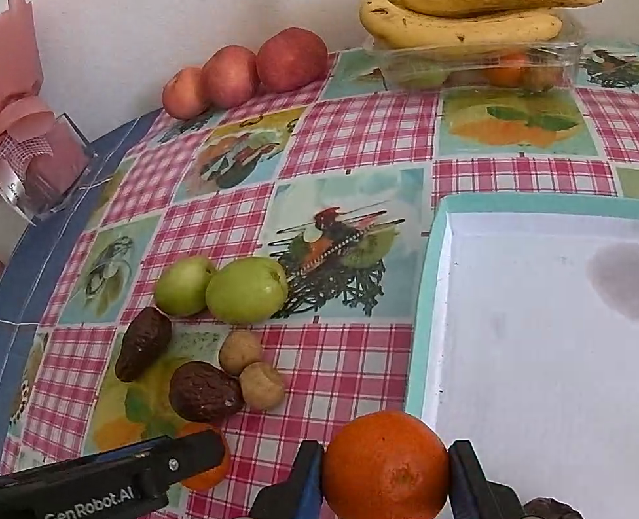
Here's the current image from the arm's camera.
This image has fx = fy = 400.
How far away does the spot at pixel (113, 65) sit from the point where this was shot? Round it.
53 centimeters.
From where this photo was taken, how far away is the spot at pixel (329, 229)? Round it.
26 centimeters.
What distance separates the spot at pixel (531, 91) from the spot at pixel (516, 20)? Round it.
6 centimeters.
